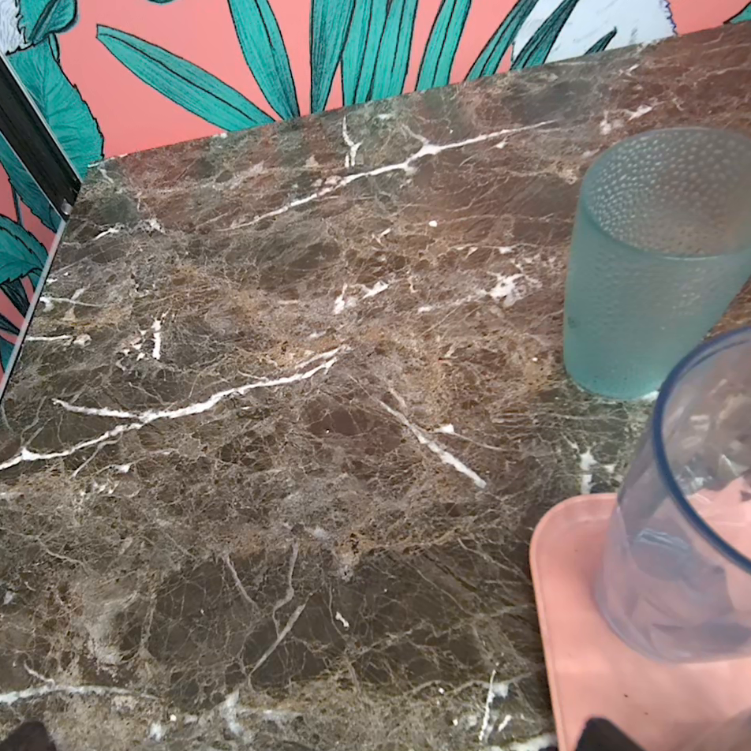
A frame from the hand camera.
Please work out how wide the dimpled teal-grey tumbler is. Report lengths in inches. Roughly is fine. Use a full sentence.
Edge to edge, the dimpled teal-grey tumbler spans 3 inches.

